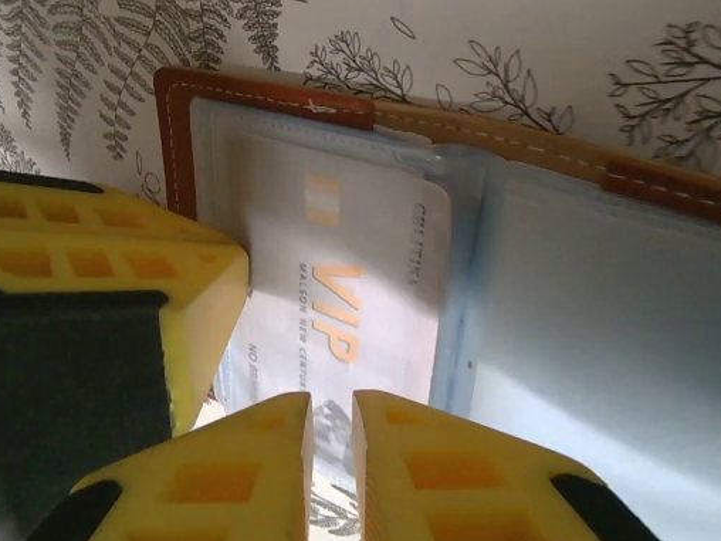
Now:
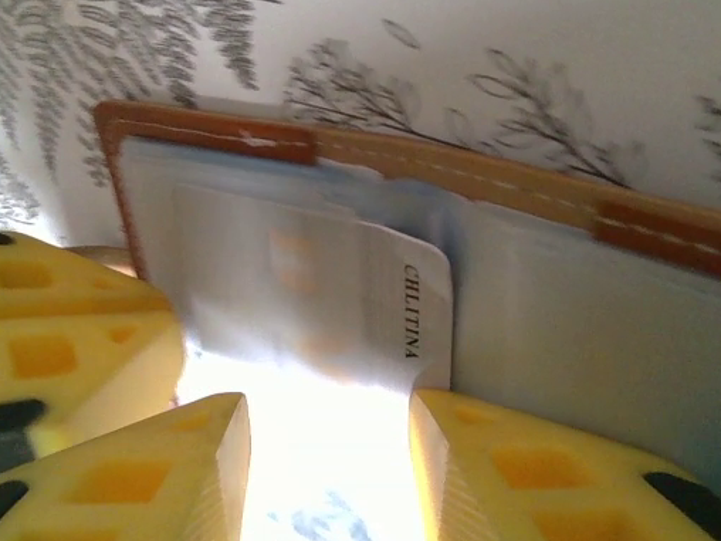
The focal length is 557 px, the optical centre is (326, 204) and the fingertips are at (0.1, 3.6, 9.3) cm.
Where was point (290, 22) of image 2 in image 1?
[312, 16]
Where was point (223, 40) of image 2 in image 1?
[252, 30]
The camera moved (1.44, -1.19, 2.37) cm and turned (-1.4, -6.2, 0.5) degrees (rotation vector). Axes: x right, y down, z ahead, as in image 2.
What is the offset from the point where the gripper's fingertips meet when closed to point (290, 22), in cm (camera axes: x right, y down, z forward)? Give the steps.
In image 1: (312, 16)
Lens distortion: small
Corrected for the turn = (312, 16) rotated by (1.4, 6.2, -0.5) degrees = (371, 0)
Shift in x = 371 - 290 = 81 px
Pixels from centre = 371 - 326 = 45 px
Depth = (focal length · move right - pixels from centre · move ahead) / shift = (557 · 1.44 - 45 · 2.37) / 81 = (802.08 - 106.65) / 81 = 695.43 / 81 = 8.6 cm
Right of the camera = (x - centre x) · depth / focal length = (290 - 326) · 8.6 / 557 = -0.6 cm
Down from the camera = (y - centre y) · depth / focal length = (22 - 204) · 8.6 / 557 = -2.8 cm
From the fingertips = (right, down, depth) - fingertips = (-0.6, -2.8, 8.6) - (0.1, 3.6, 9.3) = (-0.7, -6.4, -0.7) cm
Between the fingers? no
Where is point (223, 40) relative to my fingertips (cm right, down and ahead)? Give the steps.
In image 1: (252, 30)
Lens distortion: small
Corrected for the turn = (252, 30) rotated by (1.4, 6.2, -0.5) degrees = (311, 17)
Shift in x = 311 - 223 = 88 px
Pixels from centre = 311 - 326 = -15 px
Depth = (focal length · move right - pixels from centre · move ahead) / shift = (557 · 1.44 - (-15) · 2.37) / 88 = (802.08 - (-35.55)) / 88 = 837.63 / 88 = 9.5 cm
Right of the camera = (x - centre x) · depth / focal length = (223 - 326) · 9.5 / 557 = -1.8 cm
Down from the camera = (y - centre y) · depth / focal length = (40 - 204) · 9.5 / 557 = -2.8 cm
From the fingertips = (right, down, depth) - fingertips = (-1.8, -2.8, 9.5) - (0.1, 3.6, 9.3) = (-1.9, -6.4, 0.2) cm
Between the fingers? no
